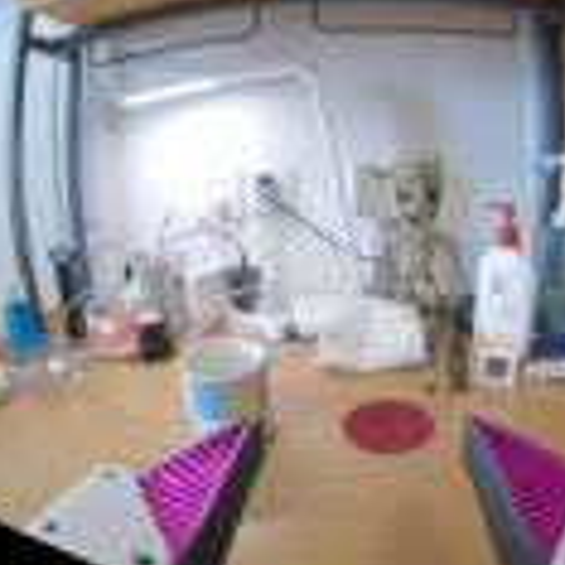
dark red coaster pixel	(388, 427)
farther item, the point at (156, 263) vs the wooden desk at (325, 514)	The point at (156, 263).
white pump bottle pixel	(509, 292)
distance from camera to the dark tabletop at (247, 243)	Not in the image.
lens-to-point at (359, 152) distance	66.0 centimetres.
